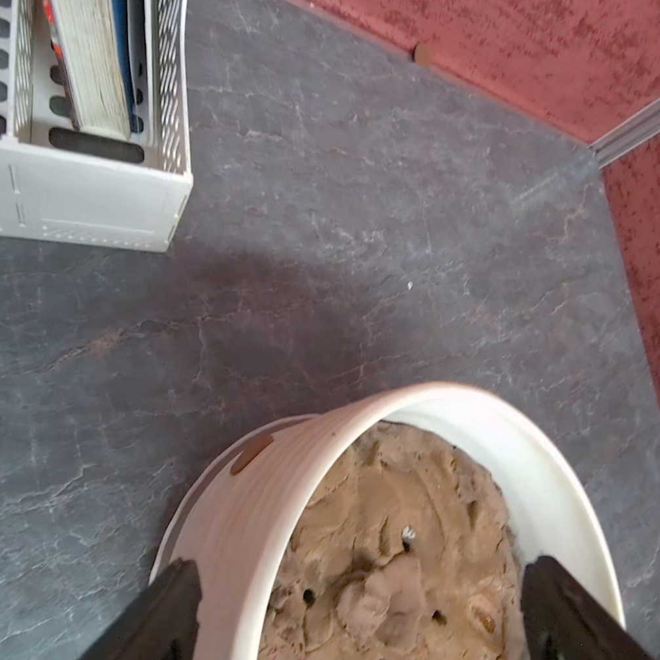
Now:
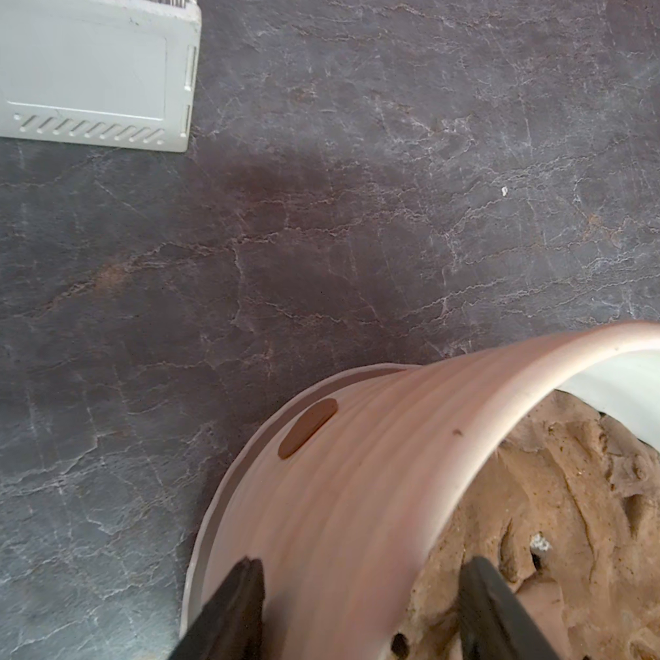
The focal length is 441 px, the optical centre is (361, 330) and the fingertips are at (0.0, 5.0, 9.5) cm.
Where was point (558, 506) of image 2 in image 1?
[421, 508]
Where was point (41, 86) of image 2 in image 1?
[71, 211]
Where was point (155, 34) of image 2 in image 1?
[160, 189]
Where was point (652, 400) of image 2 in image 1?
[478, 435]
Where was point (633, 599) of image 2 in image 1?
[471, 572]
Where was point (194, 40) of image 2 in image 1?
[186, 192]
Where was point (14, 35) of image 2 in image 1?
[64, 185]
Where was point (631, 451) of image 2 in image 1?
[470, 470]
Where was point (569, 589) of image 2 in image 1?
[426, 563]
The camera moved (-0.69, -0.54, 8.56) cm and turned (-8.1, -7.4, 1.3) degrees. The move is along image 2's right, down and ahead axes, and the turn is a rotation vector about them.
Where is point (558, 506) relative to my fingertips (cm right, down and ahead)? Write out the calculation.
Match in image 1: (421, 508)
Lens distortion: small
With the camera's turn undone = (421, 508) rotated by (8.1, 7.4, -1.3) degrees = (480, 441)
Shift in x = 480 - 558 = -78 px
Pixels from centre = 480 - 361 = 119 px
Depth = (focal length * move right - pixels from centre * move ahead) / shift = (441 * (-0.69) - 119 * 8.56) / (-78) = (-304.29 - 1018.64) / (-78) = -1322.93 / (-78) = 17.0 cm
Right of the camera ~ 7.5 cm
Down from the camera ~ 6.3 cm
Offset = (right, down, depth) - fingertips = (7.5, 6.3, 17.0) - (0.0, 5.0, 9.5) = (7.5, 1.3, 7.5) cm
Is that point where the fingertips would close? no
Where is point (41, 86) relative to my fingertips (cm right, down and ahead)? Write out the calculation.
Match in image 1: (71, 211)
Lens distortion: small
With the camera's turn undone = (71, 211) rotated by (8.1, 7.4, -1.3) degrees = (132, 159)
Shift in x = 132 - 41 = 91 px
Pixels from centre = 132 - 361 = -229 px
Depth = (focal length * move right - pixels from centre * move ahead) / shift = (441 * (-0.69) - (-229) * 8.56) / 91 = (-304.29 - (-1960.24)) / 91 = 1655.95 / 91 = 18.2 cm
Right of the camera ~ -13.3 cm
Down from the camera ~ -9.5 cm
Offset = (right, down, depth) - fingertips = (-13.3, -9.5, 18.2) - (0.0, 5.0, 9.5) = (-13.3, -14.5, 8.7) cm
Is that point where the fingertips would close? no
